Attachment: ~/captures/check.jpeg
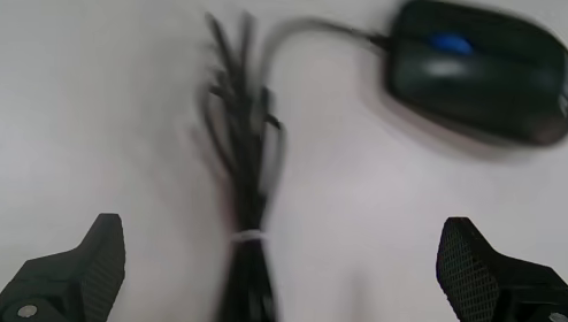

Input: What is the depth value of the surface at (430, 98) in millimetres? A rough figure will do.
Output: 247mm
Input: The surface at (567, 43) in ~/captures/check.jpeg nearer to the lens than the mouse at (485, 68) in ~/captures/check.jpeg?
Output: No
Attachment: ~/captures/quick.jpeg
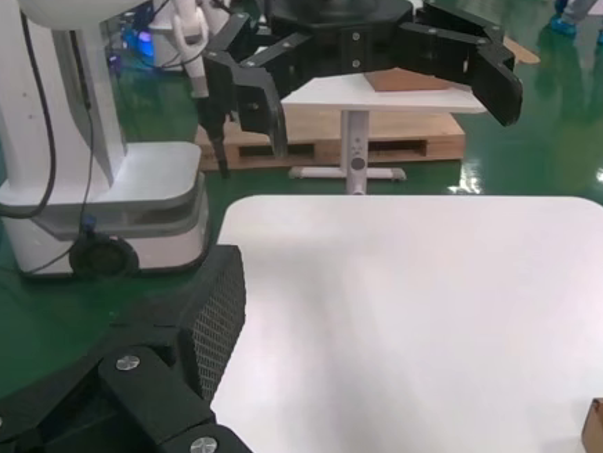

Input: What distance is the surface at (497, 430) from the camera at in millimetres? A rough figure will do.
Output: 549mm
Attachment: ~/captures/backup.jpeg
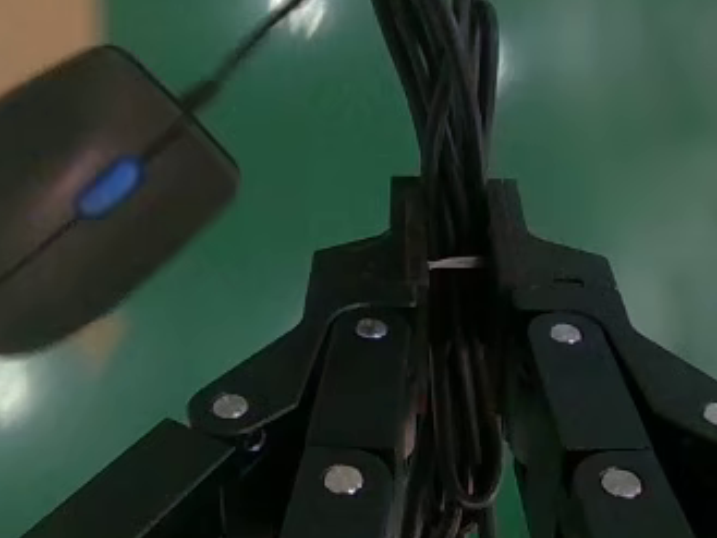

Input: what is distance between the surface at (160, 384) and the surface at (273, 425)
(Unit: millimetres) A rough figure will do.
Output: 381mm
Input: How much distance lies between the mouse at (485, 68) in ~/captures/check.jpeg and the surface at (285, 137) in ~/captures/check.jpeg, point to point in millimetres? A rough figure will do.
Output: 103mm
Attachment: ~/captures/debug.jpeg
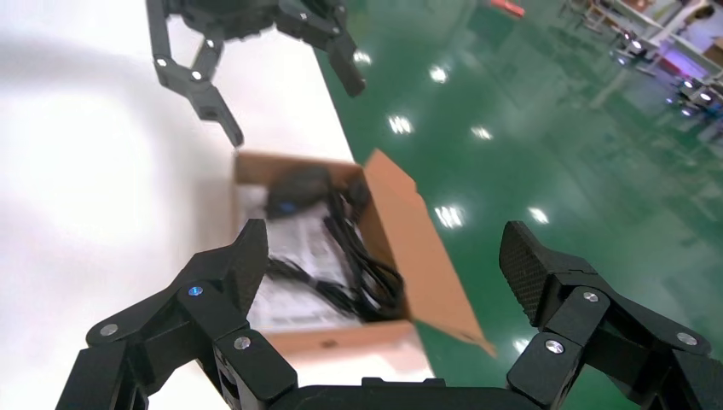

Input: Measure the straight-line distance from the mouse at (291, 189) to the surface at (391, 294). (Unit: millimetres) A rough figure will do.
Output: 181mm
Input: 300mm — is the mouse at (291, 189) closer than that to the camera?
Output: No
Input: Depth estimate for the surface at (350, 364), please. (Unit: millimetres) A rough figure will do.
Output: 396mm
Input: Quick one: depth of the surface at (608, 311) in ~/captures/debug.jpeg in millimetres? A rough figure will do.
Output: 100mm
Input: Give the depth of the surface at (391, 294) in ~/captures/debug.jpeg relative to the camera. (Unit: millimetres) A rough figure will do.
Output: 443mm
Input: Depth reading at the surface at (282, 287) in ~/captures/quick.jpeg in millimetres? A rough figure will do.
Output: 772mm
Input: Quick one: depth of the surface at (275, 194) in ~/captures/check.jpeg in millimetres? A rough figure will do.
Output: 221mm
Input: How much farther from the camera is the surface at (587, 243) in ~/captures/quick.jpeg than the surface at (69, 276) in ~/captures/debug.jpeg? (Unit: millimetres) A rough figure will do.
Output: 412mm
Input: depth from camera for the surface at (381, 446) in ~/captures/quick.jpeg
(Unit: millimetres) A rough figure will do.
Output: 554mm
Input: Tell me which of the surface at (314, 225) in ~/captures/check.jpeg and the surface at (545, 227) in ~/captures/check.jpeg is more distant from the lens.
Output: The surface at (545, 227) in ~/captures/check.jpeg
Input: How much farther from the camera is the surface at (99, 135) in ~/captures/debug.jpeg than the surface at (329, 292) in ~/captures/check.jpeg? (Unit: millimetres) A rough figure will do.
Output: 251mm
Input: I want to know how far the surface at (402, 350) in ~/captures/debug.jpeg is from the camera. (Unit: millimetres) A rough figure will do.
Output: 422mm
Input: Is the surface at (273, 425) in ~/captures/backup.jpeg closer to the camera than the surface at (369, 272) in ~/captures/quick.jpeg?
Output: Yes
